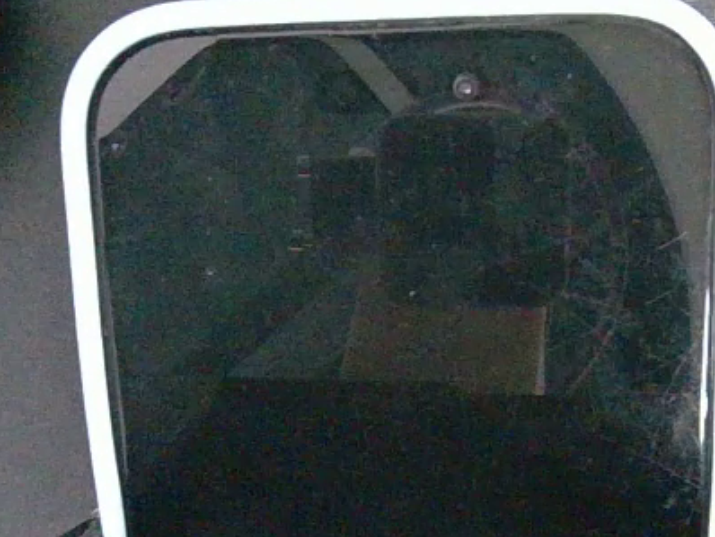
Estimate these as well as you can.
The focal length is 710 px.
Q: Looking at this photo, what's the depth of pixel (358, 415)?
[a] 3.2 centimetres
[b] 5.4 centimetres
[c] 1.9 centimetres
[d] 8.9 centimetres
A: d
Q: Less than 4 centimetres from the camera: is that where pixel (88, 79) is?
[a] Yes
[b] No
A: b
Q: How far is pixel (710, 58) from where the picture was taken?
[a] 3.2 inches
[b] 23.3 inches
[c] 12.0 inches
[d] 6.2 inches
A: a
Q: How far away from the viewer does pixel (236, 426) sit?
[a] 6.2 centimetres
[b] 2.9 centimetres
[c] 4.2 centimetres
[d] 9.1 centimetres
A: d
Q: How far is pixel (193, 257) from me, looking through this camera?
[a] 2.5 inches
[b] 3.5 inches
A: b
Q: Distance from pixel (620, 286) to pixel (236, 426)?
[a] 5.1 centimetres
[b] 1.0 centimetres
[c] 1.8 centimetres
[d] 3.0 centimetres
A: a
